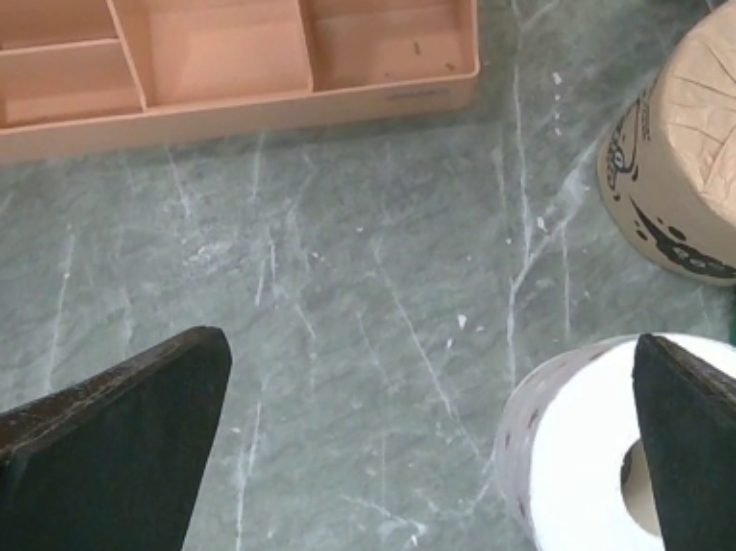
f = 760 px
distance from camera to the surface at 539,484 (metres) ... 0.267
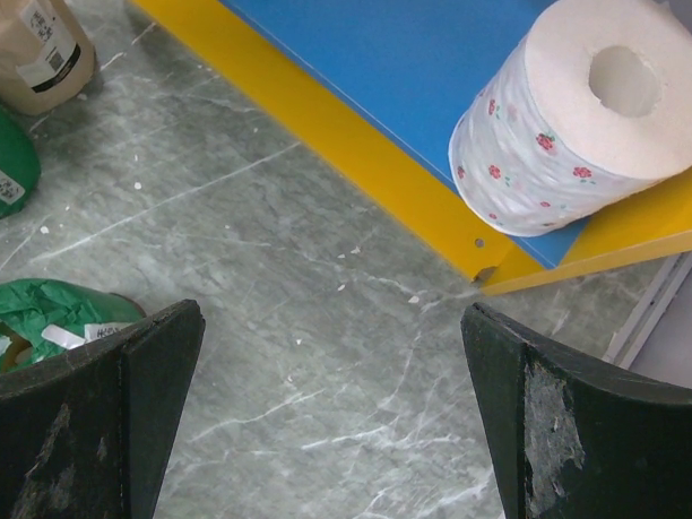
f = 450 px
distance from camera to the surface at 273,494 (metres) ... 0.406
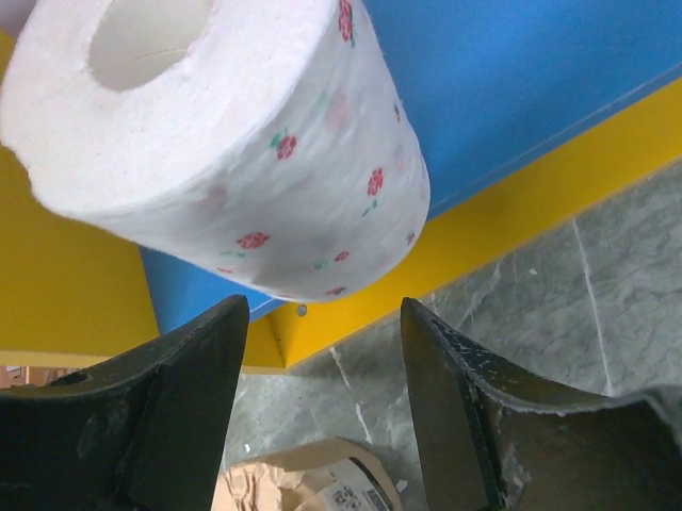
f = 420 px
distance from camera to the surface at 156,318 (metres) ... 0.224
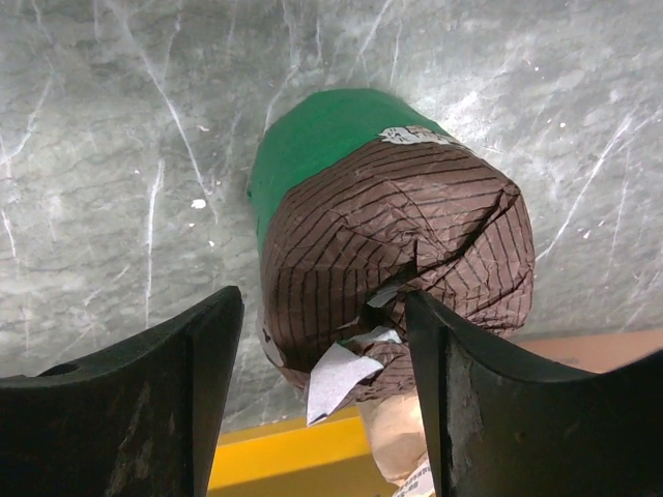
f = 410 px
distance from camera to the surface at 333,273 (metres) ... 0.132
